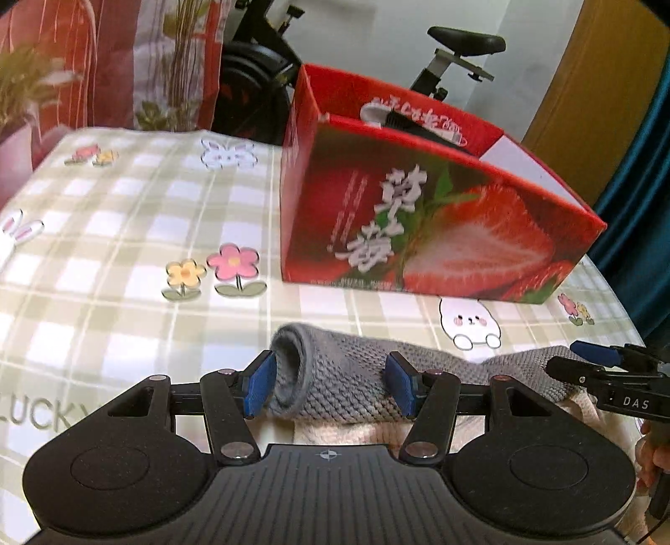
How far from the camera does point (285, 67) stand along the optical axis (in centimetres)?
81.8

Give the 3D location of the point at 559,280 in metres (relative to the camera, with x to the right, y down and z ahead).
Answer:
(0.259, -0.003, 0.283)

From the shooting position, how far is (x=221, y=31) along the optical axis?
64.0 centimetres

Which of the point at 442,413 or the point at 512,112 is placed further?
the point at 512,112

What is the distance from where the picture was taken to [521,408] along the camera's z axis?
77 millimetres

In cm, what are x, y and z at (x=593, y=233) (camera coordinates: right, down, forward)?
(27.0, -5.1, 23.1)

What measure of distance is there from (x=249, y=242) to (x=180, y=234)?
0.203ft

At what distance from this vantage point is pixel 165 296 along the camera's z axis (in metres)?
0.20

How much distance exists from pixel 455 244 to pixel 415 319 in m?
0.07

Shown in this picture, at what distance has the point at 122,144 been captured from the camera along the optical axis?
328 mm

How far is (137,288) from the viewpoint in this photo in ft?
0.65

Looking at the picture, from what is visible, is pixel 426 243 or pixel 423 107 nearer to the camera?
pixel 426 243

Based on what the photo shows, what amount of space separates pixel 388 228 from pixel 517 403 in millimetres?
151

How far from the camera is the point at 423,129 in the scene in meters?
0.24

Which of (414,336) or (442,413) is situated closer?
(442,413)

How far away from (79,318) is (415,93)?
42.6 cm

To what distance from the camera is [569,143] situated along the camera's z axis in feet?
1.85

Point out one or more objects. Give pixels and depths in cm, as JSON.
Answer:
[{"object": "checked tablecloth", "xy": [126, 235], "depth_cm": 22.7}, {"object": "strawberry box", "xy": [419, 218], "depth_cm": 20.5}]
